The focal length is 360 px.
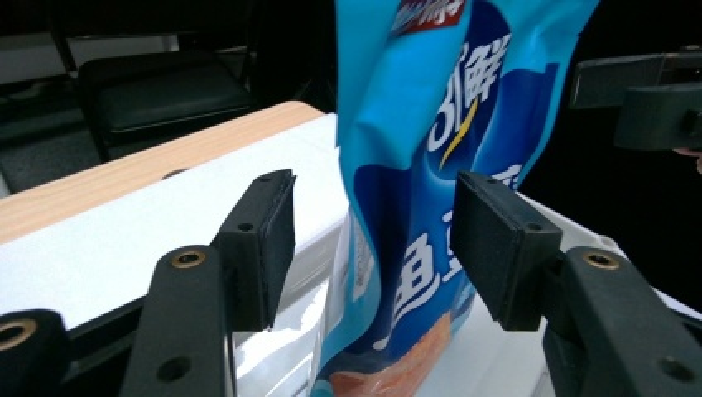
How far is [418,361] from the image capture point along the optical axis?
173 millimetres

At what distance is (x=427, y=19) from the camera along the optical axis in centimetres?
8.2

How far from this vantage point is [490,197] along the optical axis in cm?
9.1

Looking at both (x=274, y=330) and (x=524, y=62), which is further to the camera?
(x=274, y=330)

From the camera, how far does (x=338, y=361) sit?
132mm

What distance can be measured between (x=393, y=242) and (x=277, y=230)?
1.18 inches

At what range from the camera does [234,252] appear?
0.077m

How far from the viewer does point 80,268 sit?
286mm

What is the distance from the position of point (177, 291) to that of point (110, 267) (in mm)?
287

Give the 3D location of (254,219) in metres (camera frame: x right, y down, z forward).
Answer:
(-0.022, 0.005, 0.080)

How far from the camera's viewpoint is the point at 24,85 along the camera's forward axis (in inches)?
62.14

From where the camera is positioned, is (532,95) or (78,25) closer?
(532,95)

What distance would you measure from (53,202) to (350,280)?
380mm

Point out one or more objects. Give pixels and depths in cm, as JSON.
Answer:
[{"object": "bag", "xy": [423, 164], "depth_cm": 10.6}]

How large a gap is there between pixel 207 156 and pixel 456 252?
402 millimetres

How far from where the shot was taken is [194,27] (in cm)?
82.7

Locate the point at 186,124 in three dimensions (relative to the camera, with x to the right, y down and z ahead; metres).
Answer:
(-0.432, -0.194, 0.941)

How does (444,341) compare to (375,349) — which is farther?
(444,341)
